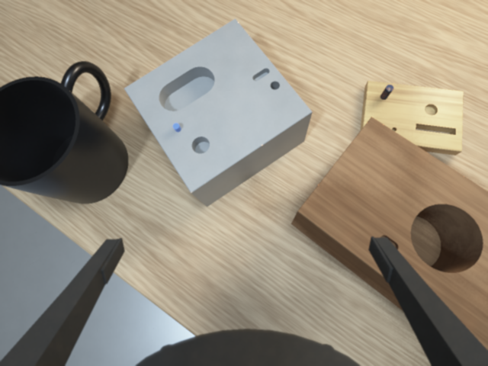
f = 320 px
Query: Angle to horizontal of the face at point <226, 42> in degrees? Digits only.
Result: 0
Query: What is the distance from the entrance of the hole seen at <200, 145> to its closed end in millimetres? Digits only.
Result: 12
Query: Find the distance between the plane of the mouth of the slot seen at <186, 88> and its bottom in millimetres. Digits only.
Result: 15
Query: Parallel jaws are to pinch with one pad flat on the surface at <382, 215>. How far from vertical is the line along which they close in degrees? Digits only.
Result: 0
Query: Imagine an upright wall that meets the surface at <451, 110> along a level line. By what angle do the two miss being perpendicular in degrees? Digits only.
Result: 0
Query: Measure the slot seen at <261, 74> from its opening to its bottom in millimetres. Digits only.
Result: 6
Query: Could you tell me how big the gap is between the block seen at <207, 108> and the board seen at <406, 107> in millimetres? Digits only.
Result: 54
